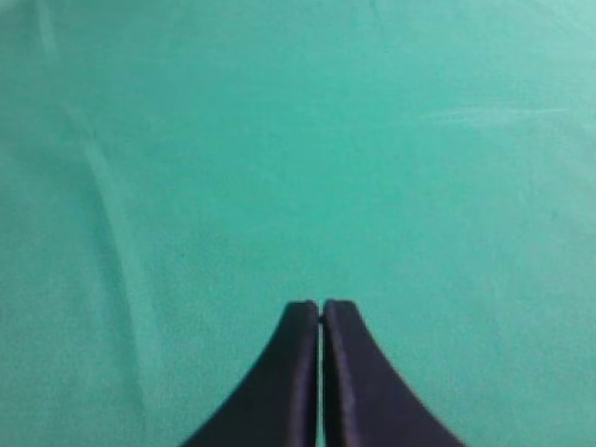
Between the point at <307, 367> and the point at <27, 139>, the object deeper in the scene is the point at <27, 139>.
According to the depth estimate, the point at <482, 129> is 372 mm from the camera.
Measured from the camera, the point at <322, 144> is 371 mm away.
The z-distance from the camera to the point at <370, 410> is 80 mm.
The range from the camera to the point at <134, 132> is 392 mm.
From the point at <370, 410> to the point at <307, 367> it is 14 mm.
